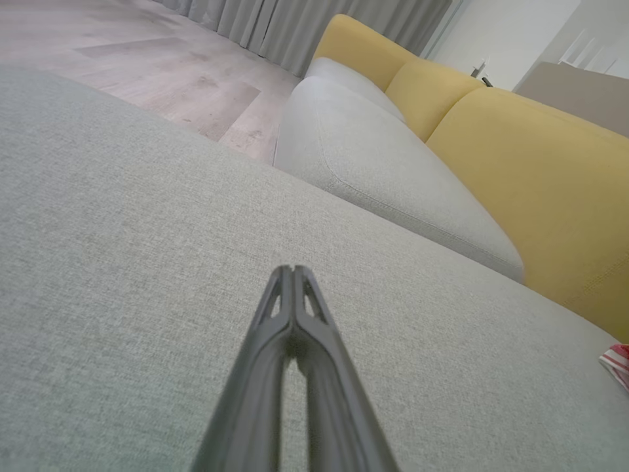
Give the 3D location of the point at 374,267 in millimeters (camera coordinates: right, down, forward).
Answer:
(53, 28, 291)

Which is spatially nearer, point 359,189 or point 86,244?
point 86,244

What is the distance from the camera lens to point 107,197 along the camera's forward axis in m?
0.199

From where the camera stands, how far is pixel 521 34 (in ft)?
5.998

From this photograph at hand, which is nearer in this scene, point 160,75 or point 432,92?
point 160,75

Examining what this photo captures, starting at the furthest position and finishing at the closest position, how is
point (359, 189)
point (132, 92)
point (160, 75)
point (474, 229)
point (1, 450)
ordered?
point (160, 75), point (132, 92), point (474, 229), point (359, 189), point (1, 450)

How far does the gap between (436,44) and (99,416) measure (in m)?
3.622

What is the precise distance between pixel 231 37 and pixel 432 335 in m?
3.698

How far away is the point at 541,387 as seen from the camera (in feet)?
0.883

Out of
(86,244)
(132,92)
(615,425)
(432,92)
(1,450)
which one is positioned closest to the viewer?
(1,450)

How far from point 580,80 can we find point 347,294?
1.644 m

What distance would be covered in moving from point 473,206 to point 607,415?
0.583 m

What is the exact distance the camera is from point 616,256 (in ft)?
2.140

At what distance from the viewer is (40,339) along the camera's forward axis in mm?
120

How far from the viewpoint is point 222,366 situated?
151 millimetres

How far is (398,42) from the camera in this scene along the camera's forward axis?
3.255 meters

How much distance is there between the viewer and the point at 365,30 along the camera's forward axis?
8.283ft

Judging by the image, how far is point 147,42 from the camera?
1.824 metres

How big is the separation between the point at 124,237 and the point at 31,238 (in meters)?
0.044

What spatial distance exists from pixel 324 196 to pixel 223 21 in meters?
3.517

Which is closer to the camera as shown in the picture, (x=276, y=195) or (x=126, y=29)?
(x=276, y=195)

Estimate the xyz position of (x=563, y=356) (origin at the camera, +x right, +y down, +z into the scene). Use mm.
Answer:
(259, 126, 338)

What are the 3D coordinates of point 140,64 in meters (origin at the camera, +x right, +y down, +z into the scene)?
(-0.837, -0.828, 1.492)
